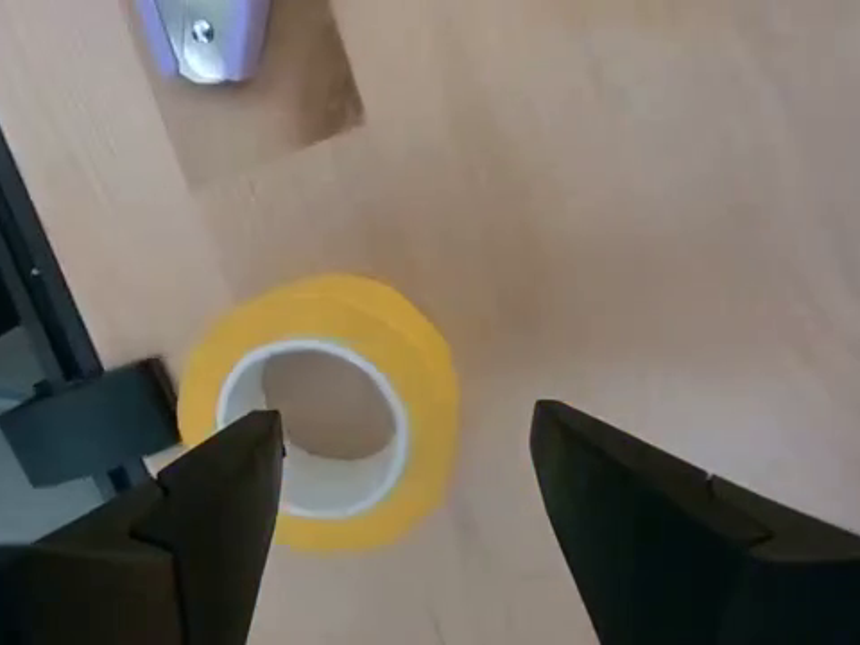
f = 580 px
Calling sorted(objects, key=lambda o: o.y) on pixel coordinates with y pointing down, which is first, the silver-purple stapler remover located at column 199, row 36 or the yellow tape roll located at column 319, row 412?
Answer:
The silver-purple stapler remover
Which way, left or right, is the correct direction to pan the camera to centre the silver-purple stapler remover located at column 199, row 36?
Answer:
Left
